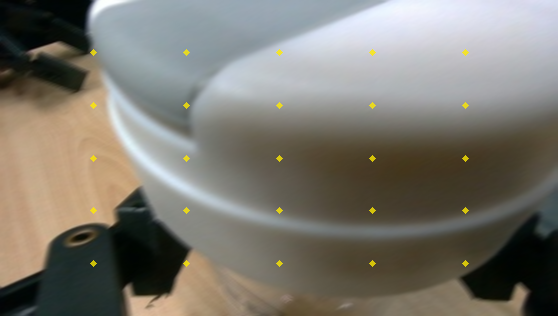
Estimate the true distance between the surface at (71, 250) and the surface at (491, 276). 101 mm
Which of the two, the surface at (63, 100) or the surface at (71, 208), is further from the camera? the surface at (63, 100)
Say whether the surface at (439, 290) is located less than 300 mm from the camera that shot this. yep
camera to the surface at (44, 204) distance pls 187 mm
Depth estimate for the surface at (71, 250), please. 61 mm
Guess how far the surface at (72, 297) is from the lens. 50 mm
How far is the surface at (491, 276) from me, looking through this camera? 73 mm
